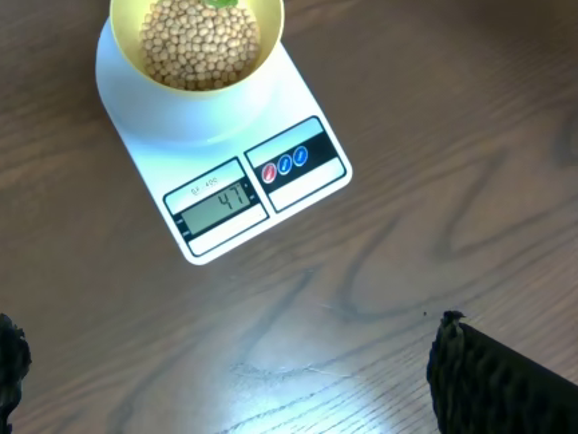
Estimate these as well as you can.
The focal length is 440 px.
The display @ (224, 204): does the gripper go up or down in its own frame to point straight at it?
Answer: down
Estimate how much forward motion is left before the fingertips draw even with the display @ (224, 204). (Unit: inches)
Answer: 9
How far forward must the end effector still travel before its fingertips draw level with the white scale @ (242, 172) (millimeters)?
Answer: 245
